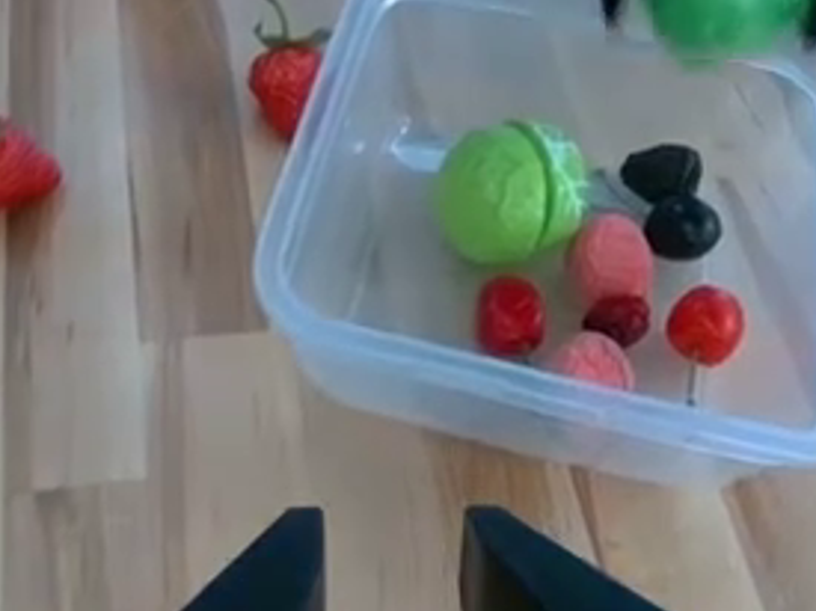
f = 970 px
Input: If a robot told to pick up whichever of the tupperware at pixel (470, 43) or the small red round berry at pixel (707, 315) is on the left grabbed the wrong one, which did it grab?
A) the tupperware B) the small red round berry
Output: B
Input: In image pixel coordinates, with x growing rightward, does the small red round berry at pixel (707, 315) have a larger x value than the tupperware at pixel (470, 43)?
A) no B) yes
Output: B
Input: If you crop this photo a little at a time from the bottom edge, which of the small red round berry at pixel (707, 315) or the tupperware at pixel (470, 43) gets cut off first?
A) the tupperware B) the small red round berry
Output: B
